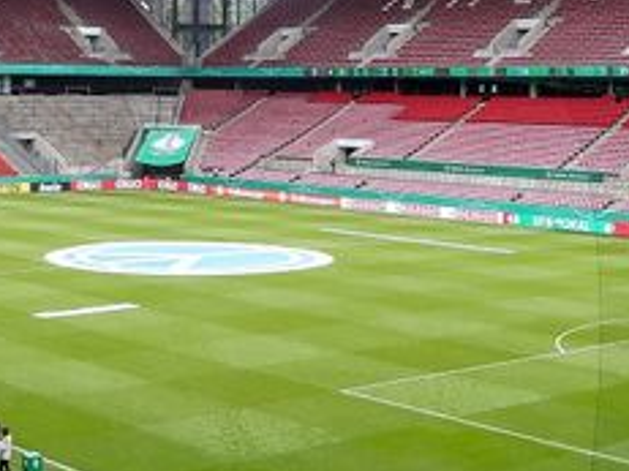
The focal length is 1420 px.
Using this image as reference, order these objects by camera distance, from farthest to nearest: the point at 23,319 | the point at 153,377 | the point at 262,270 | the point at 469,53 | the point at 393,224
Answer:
the point at 469,53 > the point at 393,224 > the point at 262,270 > the point at 23,319 > the point at 153,377

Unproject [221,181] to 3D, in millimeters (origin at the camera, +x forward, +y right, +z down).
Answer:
(71113, -4654, -2735)

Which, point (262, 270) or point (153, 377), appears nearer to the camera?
point (153, 377)

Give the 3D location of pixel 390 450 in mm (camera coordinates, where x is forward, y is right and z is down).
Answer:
(23549, 1202, 3451)

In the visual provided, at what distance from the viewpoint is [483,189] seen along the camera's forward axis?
198 ft

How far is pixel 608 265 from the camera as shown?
4405 centimetres

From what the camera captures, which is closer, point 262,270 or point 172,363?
point 172,363

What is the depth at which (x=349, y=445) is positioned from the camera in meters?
23.8

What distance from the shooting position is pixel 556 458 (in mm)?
23370

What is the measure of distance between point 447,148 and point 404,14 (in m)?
15.0

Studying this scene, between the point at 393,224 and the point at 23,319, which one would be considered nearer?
the point at 23,319

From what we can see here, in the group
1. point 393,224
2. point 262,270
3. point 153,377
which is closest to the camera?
point 153,377

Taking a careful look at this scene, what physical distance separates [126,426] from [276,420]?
8.54 feet

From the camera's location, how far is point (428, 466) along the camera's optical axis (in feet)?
74.6

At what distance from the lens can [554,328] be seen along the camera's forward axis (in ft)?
112

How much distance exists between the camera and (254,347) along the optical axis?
31015 mm

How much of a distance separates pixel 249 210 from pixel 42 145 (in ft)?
57.6

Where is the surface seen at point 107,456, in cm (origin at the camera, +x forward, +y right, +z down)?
(2286, -331, 350)

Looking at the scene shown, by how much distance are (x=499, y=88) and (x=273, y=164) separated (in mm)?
11741

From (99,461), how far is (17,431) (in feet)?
7.01

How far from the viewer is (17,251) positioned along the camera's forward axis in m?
45.5

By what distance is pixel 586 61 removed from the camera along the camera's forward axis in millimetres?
65258

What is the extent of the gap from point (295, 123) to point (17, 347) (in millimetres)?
45198
